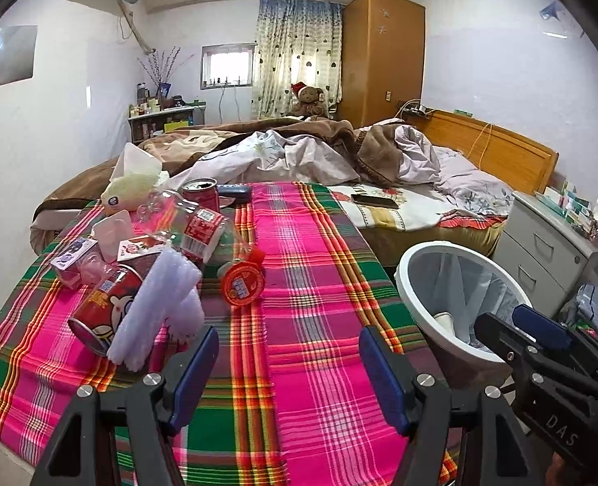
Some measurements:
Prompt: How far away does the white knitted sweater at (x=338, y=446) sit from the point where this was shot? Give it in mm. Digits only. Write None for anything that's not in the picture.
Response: None

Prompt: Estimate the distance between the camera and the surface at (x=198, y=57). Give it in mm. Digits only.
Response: 2019

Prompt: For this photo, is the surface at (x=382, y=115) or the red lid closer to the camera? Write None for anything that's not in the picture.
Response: red lid

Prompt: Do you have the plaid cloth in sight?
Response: yes

